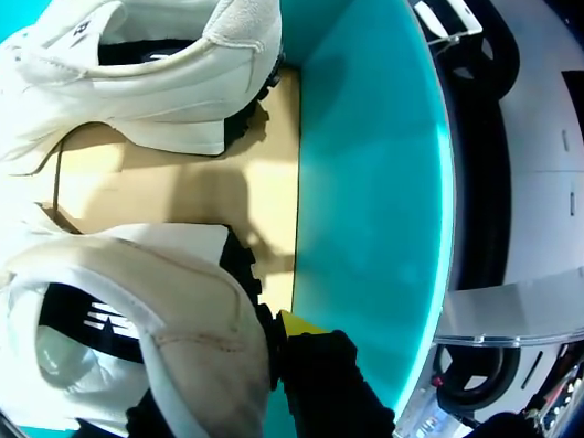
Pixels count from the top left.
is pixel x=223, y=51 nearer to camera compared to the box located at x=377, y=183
Yes.
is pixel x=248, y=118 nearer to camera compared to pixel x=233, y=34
No.
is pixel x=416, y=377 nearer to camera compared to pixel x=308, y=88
Yes.
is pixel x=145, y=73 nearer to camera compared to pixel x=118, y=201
Yes.
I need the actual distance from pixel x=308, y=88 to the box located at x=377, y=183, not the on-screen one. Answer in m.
0.121 m.
